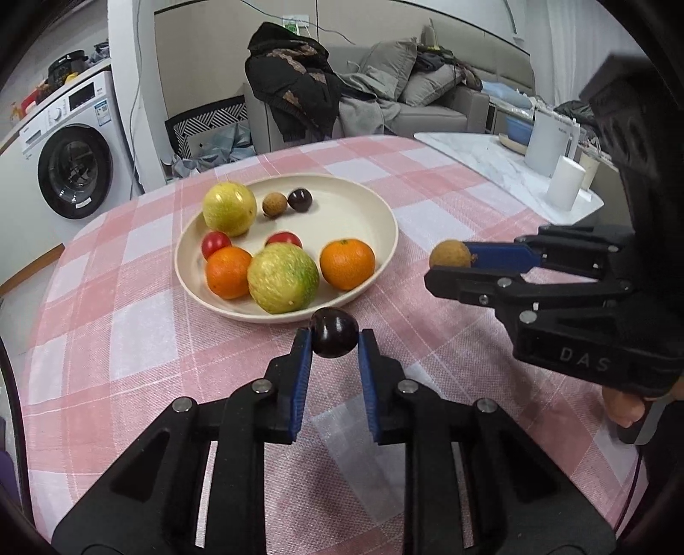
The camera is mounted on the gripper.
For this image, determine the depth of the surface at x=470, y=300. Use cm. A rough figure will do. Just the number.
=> 12
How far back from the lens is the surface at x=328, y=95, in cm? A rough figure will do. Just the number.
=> 90
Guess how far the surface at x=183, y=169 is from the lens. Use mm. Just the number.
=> 1106
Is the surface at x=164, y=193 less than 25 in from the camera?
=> yes
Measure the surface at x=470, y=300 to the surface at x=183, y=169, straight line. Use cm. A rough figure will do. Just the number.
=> 139
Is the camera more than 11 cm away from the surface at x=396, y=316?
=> yes
